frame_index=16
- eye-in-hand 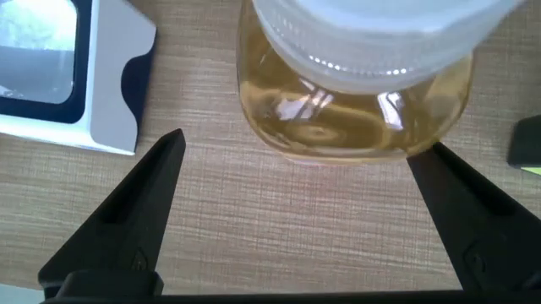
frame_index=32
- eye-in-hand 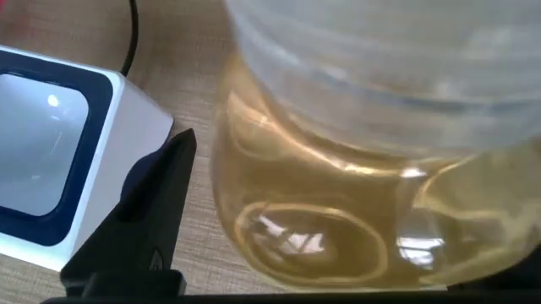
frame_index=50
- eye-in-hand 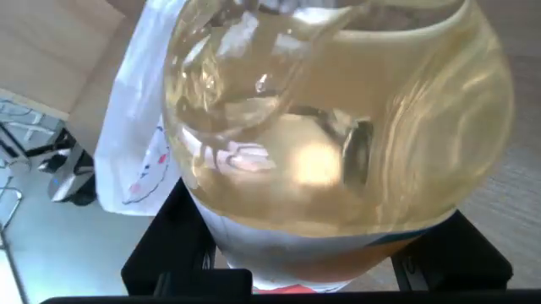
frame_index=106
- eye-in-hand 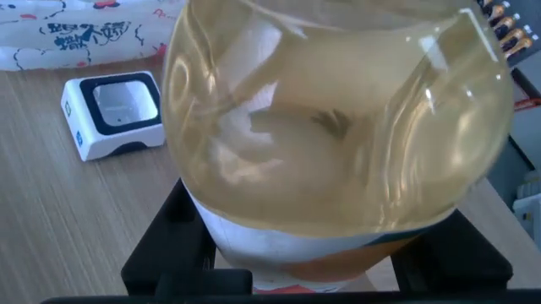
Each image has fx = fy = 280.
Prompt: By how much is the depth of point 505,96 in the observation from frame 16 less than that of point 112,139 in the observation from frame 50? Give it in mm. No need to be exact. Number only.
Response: 231

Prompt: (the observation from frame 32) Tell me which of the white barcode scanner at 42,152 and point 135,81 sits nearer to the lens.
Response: white barcode scanner at 42,152

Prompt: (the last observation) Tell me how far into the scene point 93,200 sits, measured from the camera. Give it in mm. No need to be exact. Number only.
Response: 329

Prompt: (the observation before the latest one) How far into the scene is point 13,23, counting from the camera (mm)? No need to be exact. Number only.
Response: 583

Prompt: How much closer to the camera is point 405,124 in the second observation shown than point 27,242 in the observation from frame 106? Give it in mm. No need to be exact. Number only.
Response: 101

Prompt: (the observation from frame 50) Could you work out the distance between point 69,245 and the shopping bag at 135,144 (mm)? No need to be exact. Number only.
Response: 1813

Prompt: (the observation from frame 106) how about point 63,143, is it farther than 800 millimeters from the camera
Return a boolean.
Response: false

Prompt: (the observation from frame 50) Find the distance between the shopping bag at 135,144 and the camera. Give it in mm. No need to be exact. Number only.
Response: 431

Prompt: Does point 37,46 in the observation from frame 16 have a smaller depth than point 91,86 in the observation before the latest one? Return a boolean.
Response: true

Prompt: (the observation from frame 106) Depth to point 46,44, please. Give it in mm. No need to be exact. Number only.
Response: 345

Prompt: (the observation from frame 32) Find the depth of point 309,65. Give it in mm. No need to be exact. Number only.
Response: 199

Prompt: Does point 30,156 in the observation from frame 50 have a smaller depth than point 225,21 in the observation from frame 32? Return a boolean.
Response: false

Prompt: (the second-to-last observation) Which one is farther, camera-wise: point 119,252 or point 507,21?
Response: point 119,252

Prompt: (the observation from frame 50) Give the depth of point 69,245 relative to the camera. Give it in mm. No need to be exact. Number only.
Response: 1754

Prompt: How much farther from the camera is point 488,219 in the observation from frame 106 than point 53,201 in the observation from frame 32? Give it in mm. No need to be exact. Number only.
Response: 208

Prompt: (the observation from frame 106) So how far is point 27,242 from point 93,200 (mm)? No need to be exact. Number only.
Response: 71

